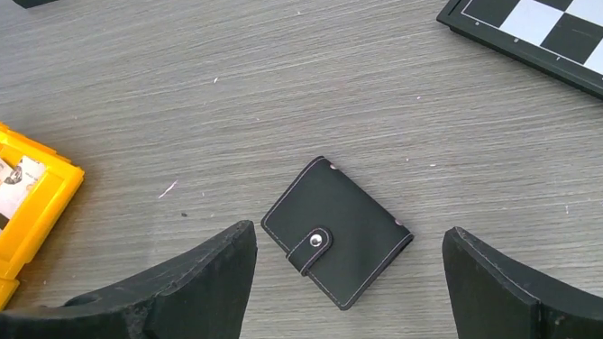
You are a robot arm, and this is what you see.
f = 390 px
Test item: indicate whether the orange bin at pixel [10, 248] is located left or right of the gripper. Answer: Left.
How far must the jaws travel forward to reach the level of the orange bin in inches? Answer: 4.1in.
